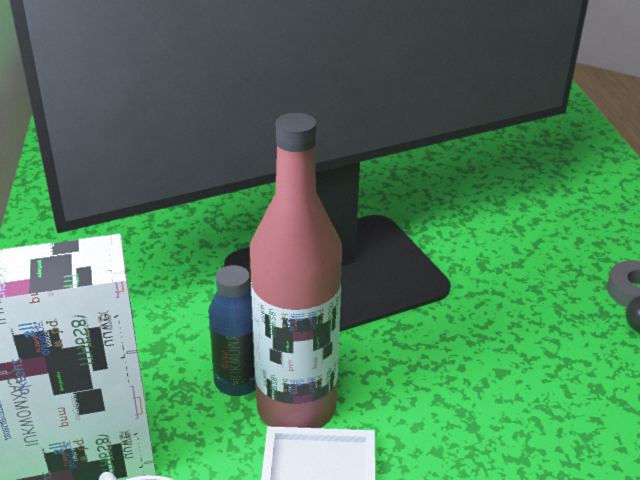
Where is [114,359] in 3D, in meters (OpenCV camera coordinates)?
(-0.157, 0.091, 0.661)

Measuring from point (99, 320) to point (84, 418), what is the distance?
0.102 metres

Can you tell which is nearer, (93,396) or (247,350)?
(93,396)

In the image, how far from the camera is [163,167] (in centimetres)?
79.4

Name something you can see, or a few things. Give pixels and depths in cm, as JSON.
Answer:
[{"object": "bottle", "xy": [232, 332], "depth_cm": 77.9}]

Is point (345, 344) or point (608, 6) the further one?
point (608, 6)

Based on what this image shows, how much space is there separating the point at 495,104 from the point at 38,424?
0.564m

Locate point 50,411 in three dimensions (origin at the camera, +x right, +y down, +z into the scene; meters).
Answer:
(-0.211, 0.134, 0.675)

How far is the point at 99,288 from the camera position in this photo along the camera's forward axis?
0.619 meters

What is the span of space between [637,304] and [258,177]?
0.410m

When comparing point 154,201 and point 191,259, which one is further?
point 191,259

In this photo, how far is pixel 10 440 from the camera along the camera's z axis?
0.682 metres

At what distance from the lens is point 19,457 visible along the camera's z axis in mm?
695

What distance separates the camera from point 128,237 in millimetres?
1034

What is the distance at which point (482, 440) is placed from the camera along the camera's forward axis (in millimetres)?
787

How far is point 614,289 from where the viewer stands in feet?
3.105

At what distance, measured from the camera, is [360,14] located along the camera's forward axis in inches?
31.36

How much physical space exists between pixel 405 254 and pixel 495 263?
0.106 metres
